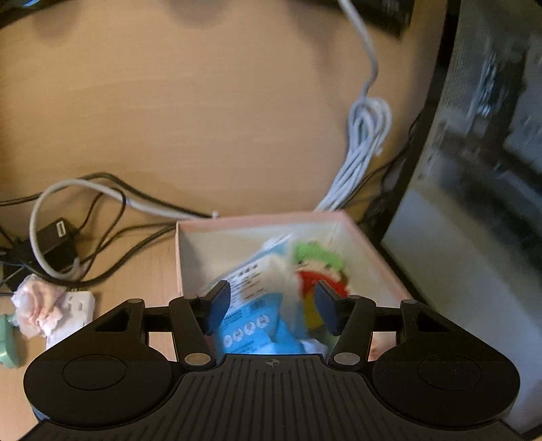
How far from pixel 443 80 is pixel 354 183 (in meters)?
0.179

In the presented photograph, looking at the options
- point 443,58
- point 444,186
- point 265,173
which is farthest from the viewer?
point 265,173

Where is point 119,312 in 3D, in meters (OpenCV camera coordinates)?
(-0.056, 0.032, 0.077)

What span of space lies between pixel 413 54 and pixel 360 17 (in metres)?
0.103

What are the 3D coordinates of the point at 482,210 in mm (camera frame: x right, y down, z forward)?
(210, -15, 194)

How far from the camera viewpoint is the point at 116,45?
163 millimetres

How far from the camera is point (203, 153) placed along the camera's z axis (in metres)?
0.271

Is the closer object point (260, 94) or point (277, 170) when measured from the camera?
point (260, 94)

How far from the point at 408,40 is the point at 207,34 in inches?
10.14

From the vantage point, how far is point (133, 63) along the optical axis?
0.183 m

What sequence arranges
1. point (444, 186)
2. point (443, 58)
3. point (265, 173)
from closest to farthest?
point (443, 58)
point (444, 186)
point (265, 173)

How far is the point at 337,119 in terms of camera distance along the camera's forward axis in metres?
0.297

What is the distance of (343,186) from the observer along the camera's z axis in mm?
333

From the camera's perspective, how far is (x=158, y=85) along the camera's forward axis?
0.207 m

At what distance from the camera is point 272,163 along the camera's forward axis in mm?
309

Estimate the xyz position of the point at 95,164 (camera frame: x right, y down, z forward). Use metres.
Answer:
(-0.198, -0.067, 0.227)

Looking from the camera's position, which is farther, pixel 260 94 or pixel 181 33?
pixel 260 94

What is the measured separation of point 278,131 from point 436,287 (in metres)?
0.256

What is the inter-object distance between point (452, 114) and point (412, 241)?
162 millimetres

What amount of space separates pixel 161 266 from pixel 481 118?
1.339ft

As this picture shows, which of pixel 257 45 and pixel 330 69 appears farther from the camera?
pixel 330 69

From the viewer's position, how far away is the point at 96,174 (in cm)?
22.5

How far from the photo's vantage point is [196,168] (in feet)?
0.915
